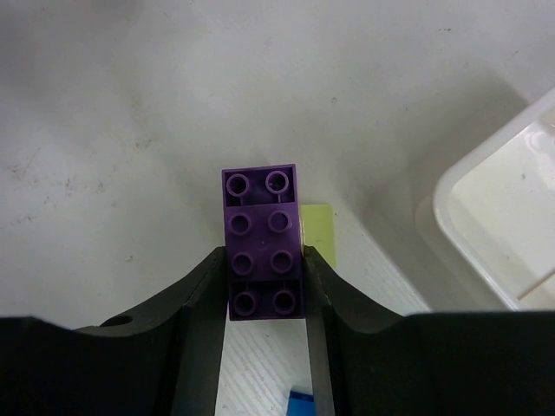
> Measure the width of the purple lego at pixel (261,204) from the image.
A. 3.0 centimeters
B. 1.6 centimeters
A
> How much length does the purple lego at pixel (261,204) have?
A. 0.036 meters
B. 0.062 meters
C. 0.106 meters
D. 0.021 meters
B
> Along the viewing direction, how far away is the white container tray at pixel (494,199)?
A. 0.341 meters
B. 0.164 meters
B
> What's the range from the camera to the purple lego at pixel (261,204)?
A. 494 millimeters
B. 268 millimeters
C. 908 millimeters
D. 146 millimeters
D
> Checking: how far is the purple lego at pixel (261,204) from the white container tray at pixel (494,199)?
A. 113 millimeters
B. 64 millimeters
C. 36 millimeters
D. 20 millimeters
A
